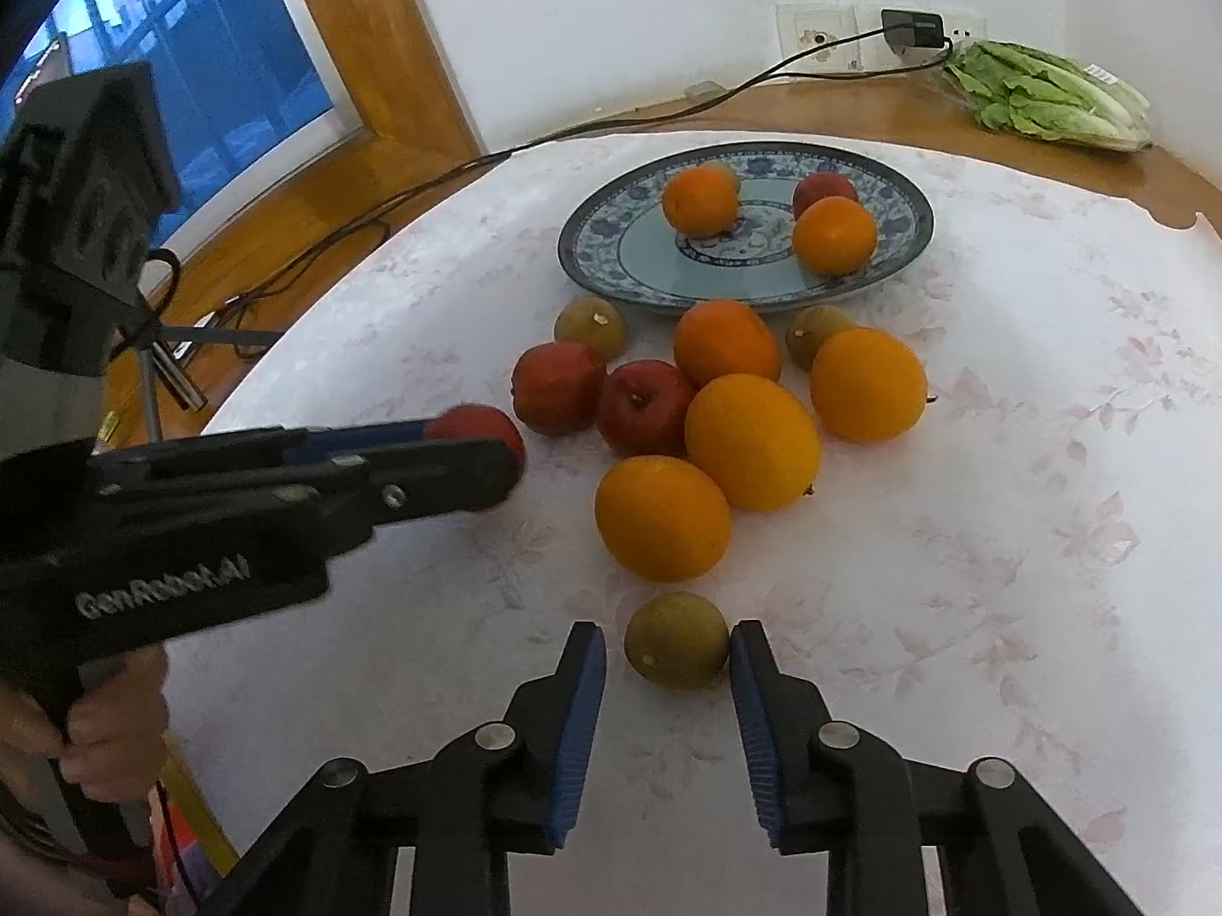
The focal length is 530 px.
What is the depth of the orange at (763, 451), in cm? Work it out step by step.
Real span ≈ 3.9 cm
Edges: (704, 388), (803, 494)
Span in the image = sqrt((803 - 704)^2 + (494 - 388)^2) = 145 px
Distance = focal length * real span / span in the image = 530 * 3.9 / 145 = 14.3 cm
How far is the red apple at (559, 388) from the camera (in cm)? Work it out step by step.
Real span ≈ 3.1 cm
Edges: (559, 342), (559, 435)
Span in the image = 435 - 342 = 93 px
Distance = focal length * real span / span in the image = 530 * 3.1 / 93 = 17.7 cm
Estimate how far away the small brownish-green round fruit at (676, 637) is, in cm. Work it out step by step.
Real span ≈ 2.3 cm
Edges: (676, 591), (676, 689)
Span in the image = 689 - 591 = 98 px
Distance = focal length * real span / span in the image = 530 * 2.3 / 98 = 12.4 cm
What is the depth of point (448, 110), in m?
0.383
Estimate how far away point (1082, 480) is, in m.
0.130
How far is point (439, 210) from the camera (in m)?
0.354
